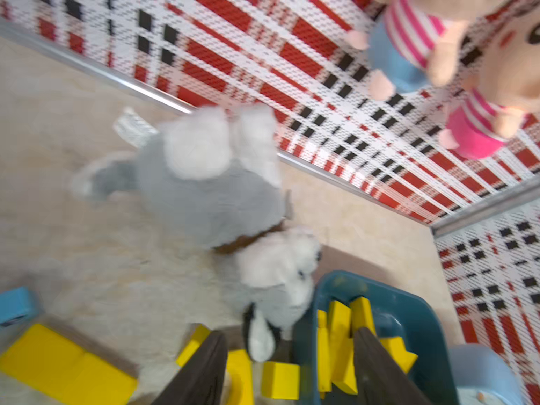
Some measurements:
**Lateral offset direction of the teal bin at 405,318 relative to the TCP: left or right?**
right

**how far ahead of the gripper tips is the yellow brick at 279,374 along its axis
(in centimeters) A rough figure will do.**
8 centimeters

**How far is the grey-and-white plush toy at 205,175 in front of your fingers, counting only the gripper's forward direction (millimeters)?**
145 millimeters

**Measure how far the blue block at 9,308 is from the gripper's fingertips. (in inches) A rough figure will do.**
9 inches

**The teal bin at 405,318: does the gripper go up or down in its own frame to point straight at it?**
down

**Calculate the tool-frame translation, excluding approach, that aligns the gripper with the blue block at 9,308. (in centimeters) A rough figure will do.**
left: 20 centimeters and down: 5 centimeters

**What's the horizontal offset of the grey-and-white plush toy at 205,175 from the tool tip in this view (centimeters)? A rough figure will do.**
left: 8 centimeters

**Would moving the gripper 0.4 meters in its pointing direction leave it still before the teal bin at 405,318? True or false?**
false

